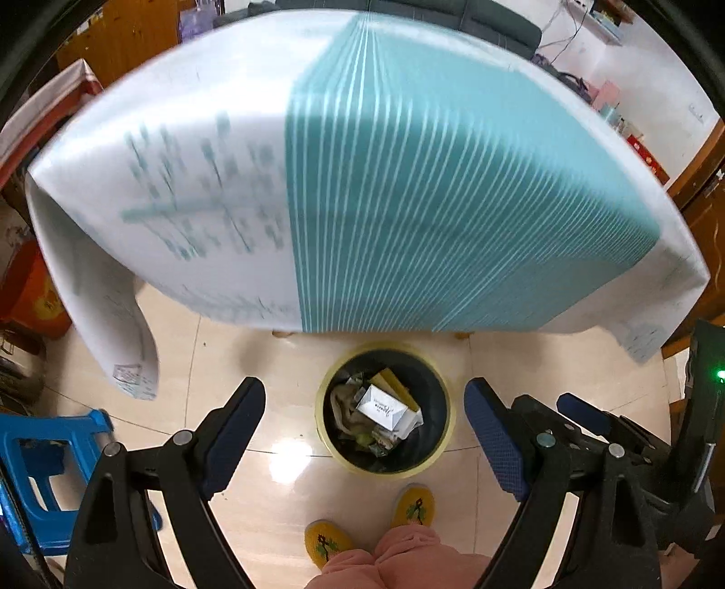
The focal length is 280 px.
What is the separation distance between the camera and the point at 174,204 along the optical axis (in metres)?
0.098

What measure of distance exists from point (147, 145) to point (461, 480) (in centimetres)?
82.7

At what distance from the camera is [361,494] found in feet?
1.867

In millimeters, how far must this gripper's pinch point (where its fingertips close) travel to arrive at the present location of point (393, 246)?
66

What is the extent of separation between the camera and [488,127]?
79mm

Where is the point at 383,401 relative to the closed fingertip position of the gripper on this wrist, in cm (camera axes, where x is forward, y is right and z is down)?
(39.5, 4.2, 14.9)

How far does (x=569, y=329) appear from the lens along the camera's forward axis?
0.240 metres

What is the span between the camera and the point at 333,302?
18.4 centimetres

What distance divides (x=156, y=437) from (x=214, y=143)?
791 millimetres

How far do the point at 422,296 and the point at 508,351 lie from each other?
753mm

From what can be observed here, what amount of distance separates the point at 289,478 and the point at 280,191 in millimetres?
666

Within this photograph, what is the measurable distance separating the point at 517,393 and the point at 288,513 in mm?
719

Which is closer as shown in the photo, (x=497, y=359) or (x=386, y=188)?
(x=386, y=188)

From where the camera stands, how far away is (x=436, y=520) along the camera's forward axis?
551mm

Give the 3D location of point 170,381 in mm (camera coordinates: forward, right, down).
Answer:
(606, -516, 200)

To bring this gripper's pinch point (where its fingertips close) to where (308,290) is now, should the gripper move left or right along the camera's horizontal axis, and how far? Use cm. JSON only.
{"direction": "left", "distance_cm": 3.2}

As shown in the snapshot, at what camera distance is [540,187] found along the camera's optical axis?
3.65 inches

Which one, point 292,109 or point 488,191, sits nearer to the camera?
point 292,109

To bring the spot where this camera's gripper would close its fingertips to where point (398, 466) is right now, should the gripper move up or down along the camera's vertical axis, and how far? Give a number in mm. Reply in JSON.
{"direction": "down", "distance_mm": 259}

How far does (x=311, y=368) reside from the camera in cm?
68.7

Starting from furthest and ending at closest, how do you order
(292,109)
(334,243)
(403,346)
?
(403,346) > (334,243) > (292,109)

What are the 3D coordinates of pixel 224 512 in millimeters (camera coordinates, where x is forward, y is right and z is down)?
(494, -341, 514)

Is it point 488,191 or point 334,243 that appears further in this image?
point 334,243

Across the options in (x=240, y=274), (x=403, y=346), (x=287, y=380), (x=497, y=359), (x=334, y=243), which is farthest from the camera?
(x=497, y=359)

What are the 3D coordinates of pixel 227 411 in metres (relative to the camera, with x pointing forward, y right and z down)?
(0.087, -0.048, 0.037)

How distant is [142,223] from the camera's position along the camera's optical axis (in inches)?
4.10

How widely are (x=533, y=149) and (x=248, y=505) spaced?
78.0cm
